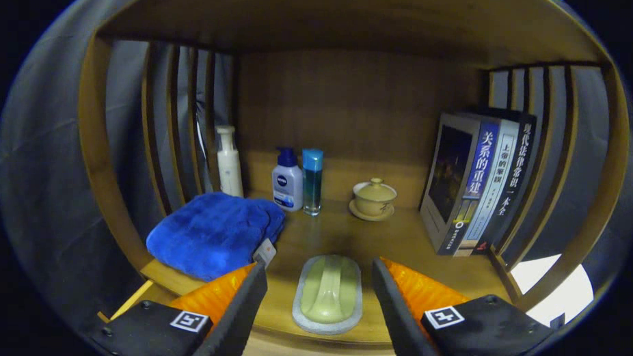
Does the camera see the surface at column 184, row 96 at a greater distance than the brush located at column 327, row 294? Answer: yes
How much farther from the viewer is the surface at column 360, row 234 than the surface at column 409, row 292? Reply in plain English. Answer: 0.286m more distance.
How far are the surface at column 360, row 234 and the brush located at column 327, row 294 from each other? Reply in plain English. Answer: 0.199m
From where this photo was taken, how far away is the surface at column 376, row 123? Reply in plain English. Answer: I'd say 0.426m.
